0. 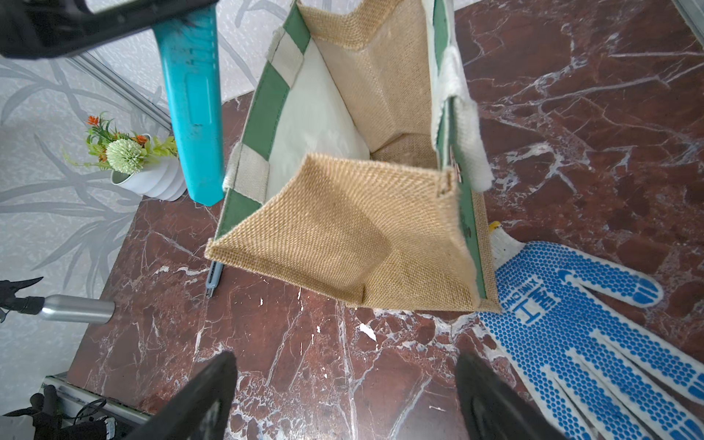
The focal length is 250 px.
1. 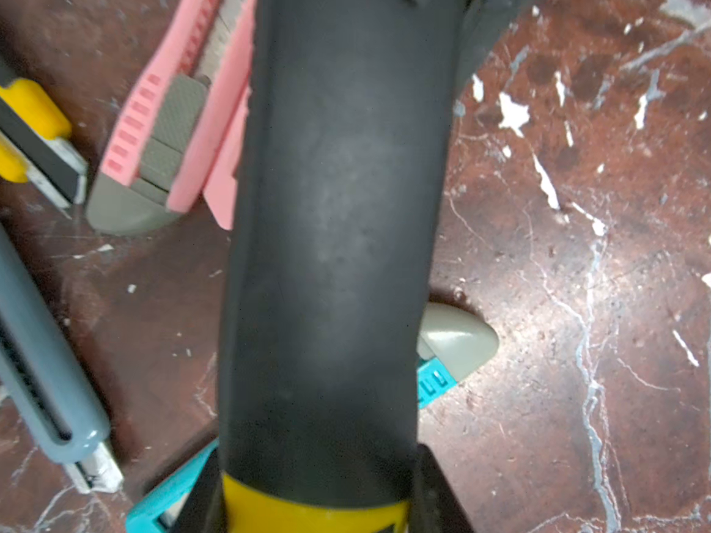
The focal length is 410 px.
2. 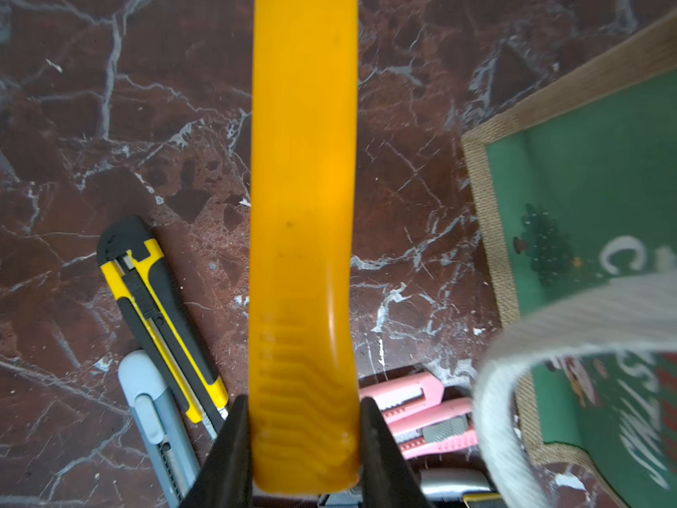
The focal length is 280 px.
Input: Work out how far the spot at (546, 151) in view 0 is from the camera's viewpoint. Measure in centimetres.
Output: 32.1cm
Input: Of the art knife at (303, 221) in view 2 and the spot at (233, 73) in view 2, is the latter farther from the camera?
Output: yes
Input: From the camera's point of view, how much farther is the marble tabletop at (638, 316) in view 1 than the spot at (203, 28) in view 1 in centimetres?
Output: 2.5cm
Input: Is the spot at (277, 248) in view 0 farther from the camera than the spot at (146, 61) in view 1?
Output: yes
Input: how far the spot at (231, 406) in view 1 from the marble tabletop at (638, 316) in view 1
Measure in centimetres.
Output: 14.6cm
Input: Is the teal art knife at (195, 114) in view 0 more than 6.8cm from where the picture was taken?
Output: yes
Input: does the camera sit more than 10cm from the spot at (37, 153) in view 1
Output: yes
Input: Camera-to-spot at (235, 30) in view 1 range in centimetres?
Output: 12.5cm
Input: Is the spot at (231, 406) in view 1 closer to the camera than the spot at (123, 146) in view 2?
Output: yes
